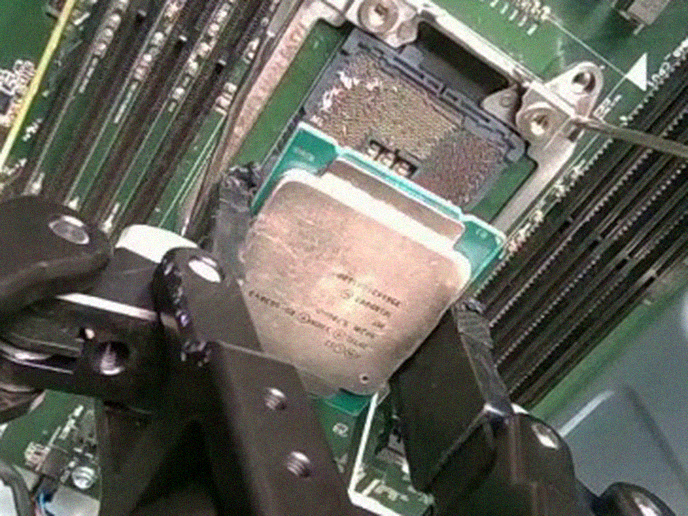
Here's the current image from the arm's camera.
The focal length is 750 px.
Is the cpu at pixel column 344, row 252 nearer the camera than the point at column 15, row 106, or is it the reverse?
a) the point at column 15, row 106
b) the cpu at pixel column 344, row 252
b
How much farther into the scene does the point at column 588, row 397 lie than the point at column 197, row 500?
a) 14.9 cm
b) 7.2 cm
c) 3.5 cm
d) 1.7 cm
a
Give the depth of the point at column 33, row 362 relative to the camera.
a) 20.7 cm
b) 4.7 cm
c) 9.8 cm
c
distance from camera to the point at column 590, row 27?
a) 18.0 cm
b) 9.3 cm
a
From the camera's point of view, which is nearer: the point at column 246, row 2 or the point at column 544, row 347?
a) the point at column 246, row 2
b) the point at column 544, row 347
a
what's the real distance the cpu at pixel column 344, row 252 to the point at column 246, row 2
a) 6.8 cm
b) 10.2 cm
a
